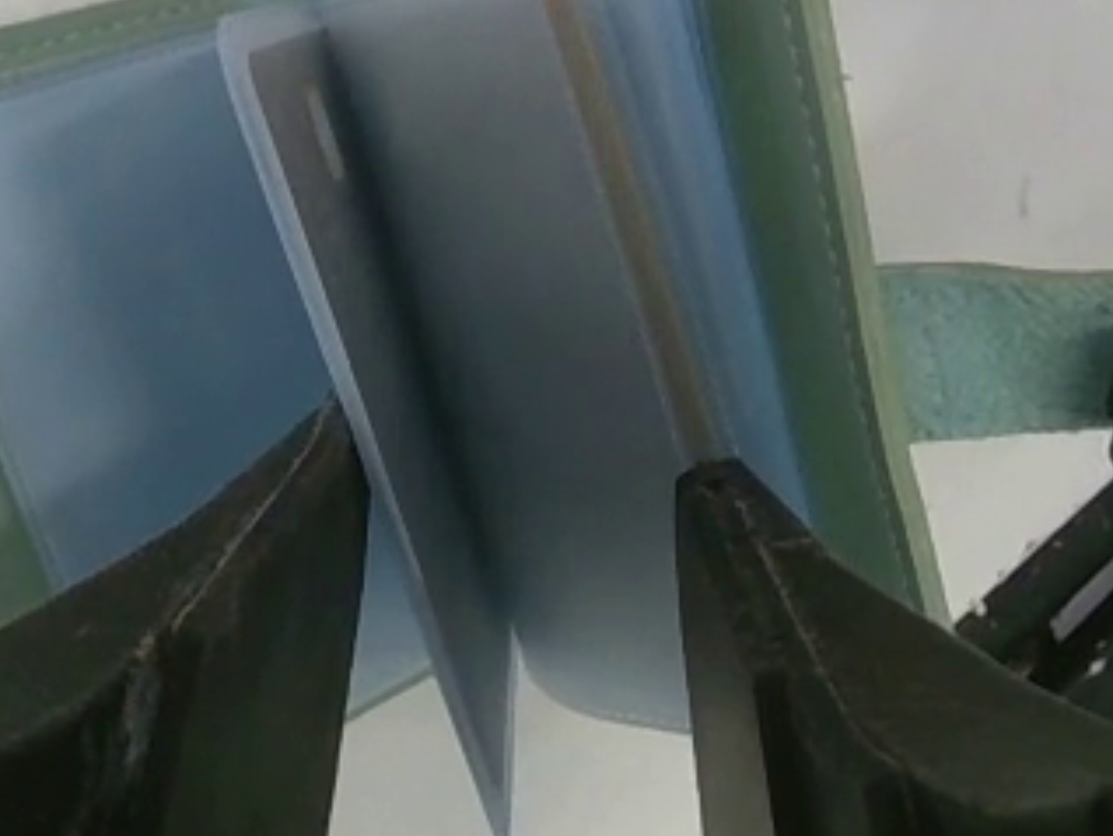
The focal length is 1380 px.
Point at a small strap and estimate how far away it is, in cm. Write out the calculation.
Position in the image: (1006, 348)
Endpoints: (1081, 273), (1083, 426)
Span in pixels = sqrt((1083 - 1081)**2 + (426 - 273)**2) = 153 px
Physical span ~ 1.6 cm
Distance from the camera = focal length * physical span / span in pixels = 1380 * 1.6 / 153 = 14.4 cm
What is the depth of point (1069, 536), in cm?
29.1
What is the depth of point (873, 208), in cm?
24.8
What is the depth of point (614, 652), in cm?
17.0
